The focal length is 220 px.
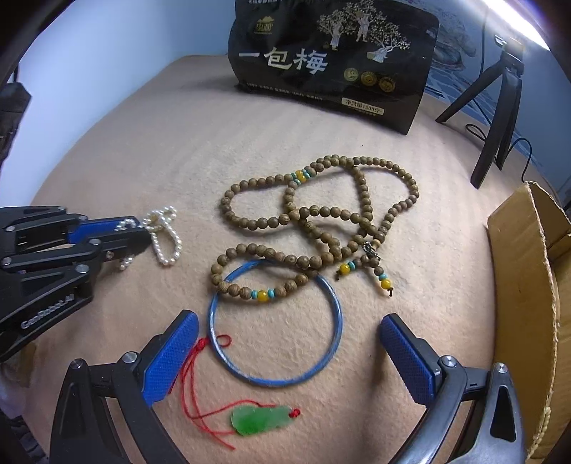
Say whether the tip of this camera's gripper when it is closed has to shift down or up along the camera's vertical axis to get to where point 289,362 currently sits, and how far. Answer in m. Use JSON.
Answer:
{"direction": "down", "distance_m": 0.022}

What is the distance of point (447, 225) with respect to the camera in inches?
5.53

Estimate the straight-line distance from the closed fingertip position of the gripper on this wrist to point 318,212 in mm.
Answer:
62

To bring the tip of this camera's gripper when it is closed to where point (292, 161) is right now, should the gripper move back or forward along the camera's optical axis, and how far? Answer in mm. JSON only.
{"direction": "forward", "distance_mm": 38}

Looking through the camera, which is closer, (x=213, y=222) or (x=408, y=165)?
(x=213, y=222)

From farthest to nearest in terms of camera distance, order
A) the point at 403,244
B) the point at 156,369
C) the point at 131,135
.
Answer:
the point at 131,135, the point at 403,244, the point at 156,369

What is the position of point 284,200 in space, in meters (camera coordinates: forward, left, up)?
(0.146, 0.002, 0.032)

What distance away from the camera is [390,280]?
0.396 ft

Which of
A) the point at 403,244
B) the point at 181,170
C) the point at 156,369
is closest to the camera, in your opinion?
the point at 156,369

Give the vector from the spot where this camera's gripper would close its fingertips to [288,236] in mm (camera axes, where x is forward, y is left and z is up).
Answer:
(6, 1, 43)

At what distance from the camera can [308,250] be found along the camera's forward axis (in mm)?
131

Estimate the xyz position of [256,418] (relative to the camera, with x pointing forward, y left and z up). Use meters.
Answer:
(0.085, 0.016, -0.086)

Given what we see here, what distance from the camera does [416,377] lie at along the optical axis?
64mm

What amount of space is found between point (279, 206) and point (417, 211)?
0.105 meters

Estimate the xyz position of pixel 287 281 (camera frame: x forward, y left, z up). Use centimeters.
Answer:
(11.7, 0.0, -1.8)

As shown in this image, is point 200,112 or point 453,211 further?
point 200,112

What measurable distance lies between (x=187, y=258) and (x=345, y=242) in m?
0.100

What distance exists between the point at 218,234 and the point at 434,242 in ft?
0.495

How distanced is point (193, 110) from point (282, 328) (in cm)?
26.5

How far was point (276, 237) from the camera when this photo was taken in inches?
5.32

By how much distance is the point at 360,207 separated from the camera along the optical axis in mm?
146

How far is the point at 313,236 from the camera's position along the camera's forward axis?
0.435ft

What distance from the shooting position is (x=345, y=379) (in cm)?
9.6

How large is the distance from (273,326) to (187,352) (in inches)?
1.87

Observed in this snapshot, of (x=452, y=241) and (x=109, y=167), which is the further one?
(x=109, y=167)

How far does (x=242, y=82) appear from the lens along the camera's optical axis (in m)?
0.231

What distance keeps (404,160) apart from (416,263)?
106mm
